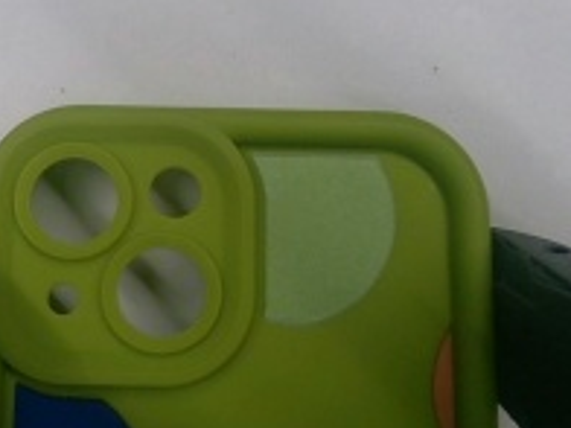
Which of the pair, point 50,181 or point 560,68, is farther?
point 560,68

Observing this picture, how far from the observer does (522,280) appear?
84 millimetres

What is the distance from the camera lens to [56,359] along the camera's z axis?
0.254 ft

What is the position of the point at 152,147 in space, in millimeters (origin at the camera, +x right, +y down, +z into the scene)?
(-18, -9, 84)

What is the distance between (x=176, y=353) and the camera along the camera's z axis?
80 mm

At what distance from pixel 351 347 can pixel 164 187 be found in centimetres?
3.3

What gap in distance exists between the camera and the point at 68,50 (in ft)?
0.346

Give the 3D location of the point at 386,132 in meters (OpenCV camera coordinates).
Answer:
(0.013, -0.011, 0.089)

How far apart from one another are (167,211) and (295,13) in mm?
48

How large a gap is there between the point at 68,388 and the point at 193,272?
2.4 cm

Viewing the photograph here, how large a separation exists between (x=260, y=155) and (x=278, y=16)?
3.8 centimetres

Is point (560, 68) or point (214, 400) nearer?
point (214, 400)

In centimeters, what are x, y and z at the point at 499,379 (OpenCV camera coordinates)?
(2.7, 2.2, 8.8)

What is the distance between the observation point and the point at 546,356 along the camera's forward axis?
80 millimetres

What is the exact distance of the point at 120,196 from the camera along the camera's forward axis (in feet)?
0.267

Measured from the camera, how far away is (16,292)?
78 millimetres

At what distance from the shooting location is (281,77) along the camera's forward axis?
11.2cm

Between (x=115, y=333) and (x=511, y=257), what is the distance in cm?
5.1

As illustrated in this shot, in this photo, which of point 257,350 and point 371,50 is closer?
point 257,350

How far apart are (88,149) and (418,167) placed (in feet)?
0.145

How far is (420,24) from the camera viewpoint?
11.9cm
